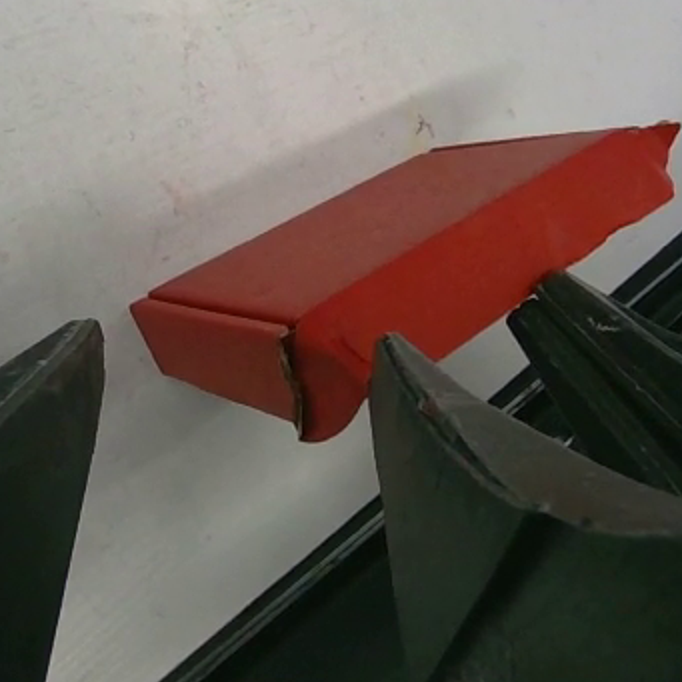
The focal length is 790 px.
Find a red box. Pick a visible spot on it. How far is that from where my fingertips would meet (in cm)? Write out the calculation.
Where the fingertips would meet: pixel (233, 345), depth ~ 14.9 cm
Red box: pixel (421, 255), depth ~ 17.3 cm
Ahead = object depth - fingertip depth = 17.3 - 14.9 = 2.4 cm
Right of the fingertips ~ 4.0 cm
Down from the fingertips ~ -1.7 cm
Total distance = sqrt(ahead**2 + right**2 + down**2) = sqrt(2.4**2 + 4.0**2 + (-1.7)**2) = 5.0 cm
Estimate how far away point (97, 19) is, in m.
0.224
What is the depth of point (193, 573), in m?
0.237
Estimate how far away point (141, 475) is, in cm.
22.8
